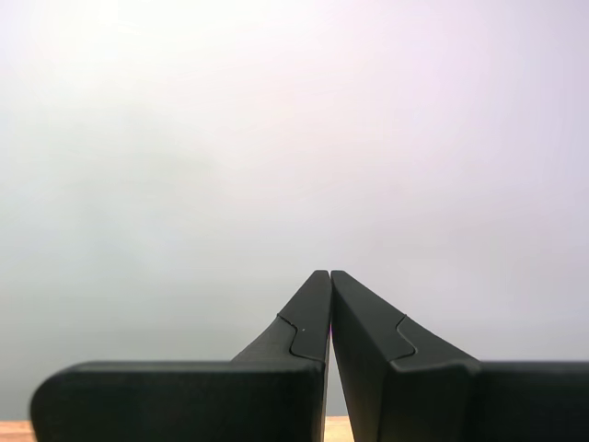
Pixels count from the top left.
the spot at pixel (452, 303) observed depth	97.5 centimetres
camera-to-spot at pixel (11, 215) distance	91.2 centimetres
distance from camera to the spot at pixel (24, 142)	86.0 centimetres
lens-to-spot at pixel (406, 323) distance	7.0 centimetres
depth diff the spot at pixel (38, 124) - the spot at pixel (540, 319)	-13.6 centimetres
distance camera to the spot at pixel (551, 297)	96.6 centimetres
